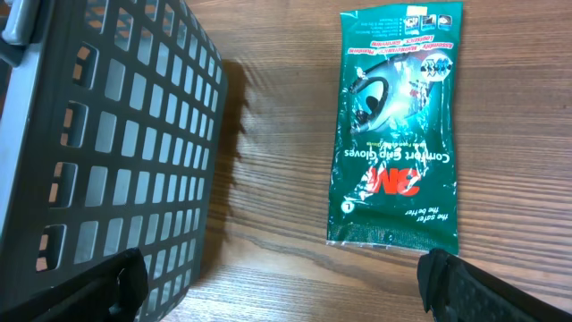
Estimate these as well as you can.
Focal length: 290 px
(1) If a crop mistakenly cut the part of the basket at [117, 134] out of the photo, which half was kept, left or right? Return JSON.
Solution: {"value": "right"}
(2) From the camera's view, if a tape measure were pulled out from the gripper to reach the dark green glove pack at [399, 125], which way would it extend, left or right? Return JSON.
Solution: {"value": "right"}
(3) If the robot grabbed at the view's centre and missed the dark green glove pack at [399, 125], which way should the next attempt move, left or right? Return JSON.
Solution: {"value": "right"}
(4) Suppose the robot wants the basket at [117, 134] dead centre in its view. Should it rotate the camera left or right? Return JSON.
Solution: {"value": "left"}
